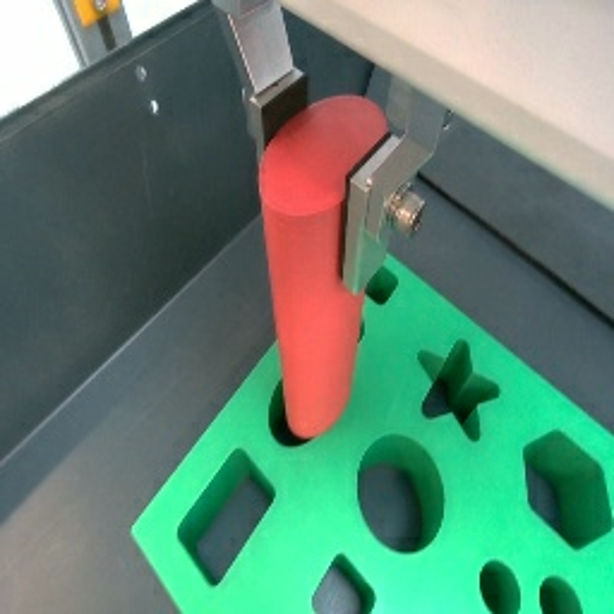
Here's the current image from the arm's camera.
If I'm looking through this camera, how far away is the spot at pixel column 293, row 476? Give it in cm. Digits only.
22.9
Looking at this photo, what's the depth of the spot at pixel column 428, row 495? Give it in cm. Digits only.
25.0
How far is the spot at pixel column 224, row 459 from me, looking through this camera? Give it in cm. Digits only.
23.3
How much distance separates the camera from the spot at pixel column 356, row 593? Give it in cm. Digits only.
24.4
